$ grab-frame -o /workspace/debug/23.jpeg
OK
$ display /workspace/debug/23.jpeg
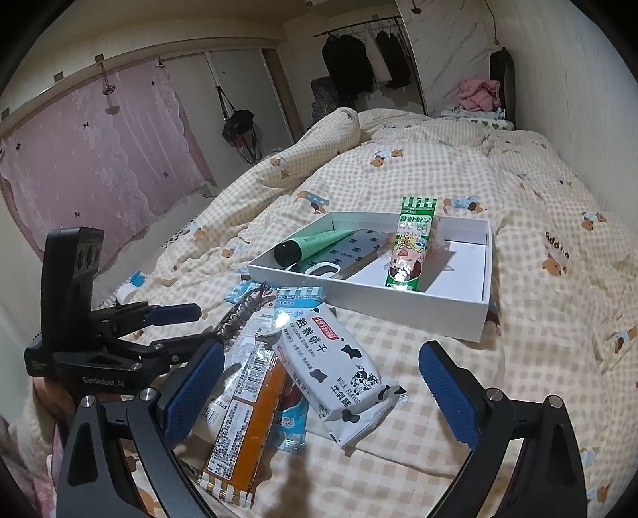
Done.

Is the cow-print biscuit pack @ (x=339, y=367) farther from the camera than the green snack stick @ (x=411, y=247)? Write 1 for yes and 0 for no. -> 0
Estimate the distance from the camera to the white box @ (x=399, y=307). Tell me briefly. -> 7.4 in, roughly.
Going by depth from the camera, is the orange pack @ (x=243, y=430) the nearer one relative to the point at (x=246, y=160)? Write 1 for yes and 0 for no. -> 1
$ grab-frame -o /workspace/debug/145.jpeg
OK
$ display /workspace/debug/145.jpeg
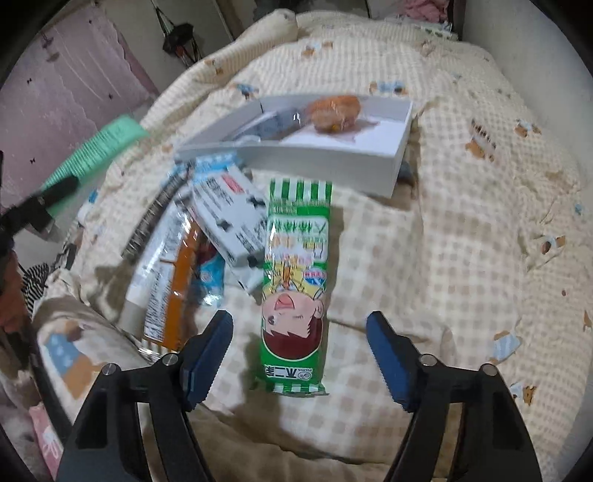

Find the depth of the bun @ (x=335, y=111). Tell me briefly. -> It's 9.1 in away.
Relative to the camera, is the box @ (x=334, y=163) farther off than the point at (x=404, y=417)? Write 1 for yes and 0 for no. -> 1
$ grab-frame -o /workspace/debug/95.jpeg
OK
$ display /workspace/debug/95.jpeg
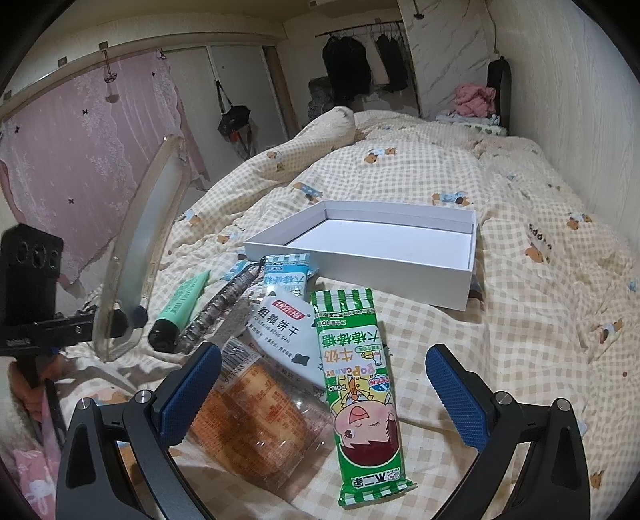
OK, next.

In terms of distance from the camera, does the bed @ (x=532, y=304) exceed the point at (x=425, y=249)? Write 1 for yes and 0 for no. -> 0
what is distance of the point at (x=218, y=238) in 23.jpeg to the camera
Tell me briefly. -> Approximately 21.1 in.
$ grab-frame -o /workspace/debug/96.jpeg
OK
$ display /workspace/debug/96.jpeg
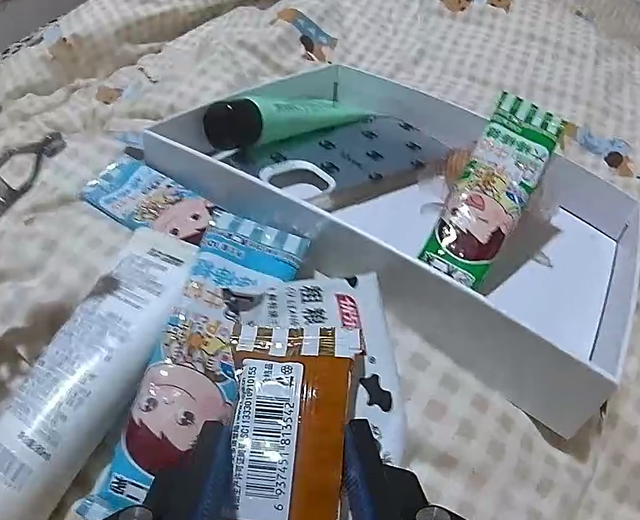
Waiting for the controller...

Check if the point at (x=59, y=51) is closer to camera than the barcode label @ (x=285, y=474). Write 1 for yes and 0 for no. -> 0
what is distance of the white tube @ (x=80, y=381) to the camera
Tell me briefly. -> It's about 5.3 in away.
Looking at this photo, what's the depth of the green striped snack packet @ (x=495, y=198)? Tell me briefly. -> It's roughly 8.3 in from the lens.
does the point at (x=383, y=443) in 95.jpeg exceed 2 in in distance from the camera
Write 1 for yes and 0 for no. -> 1
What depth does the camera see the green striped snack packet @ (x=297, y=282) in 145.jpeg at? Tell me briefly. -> Maybe 5.1 in.
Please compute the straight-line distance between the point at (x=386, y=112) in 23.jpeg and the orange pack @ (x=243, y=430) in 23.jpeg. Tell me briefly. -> roughly 53.6 in
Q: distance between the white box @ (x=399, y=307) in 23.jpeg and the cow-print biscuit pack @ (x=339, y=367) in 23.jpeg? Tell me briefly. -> Straight line: 2.9 in.
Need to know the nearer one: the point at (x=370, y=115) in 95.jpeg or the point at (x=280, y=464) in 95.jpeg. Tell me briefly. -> The point at (x=280, y=464) in 95.jpeg is nearer.
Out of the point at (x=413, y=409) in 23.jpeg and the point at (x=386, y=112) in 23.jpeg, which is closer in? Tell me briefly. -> The point at (x=413, y=409) in 23.jpeg is closer.
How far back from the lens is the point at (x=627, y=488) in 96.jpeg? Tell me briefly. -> 6.4 in, roughly.
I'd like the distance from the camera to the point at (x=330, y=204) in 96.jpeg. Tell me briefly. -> That's 9.8 in.
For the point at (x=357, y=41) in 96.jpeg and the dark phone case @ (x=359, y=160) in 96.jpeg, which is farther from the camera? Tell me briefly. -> The point at (x=357, y=41) in 96.jpeg, by depth.
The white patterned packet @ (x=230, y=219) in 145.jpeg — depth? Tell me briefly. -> Maybe 5.8 in.
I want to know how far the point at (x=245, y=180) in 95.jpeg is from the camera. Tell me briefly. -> About 22.9 in from the camera.
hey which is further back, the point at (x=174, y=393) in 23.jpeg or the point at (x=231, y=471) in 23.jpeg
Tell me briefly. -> That's the point at (x=231, y=471) in 23.jpeg.
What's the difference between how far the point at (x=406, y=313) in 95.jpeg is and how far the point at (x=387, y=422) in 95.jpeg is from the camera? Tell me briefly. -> 2.9 in more distance.
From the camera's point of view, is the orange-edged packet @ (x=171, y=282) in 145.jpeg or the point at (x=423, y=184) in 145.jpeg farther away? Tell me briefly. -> It would be the point at (x=423, y=184) in 145.jpeg.
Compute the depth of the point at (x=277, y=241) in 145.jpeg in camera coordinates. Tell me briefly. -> The camera is 5.4 in from the point at (x=277, y=241) in 145.jpeg.
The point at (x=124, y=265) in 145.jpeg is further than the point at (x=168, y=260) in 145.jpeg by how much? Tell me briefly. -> 1.8 in, approximately.
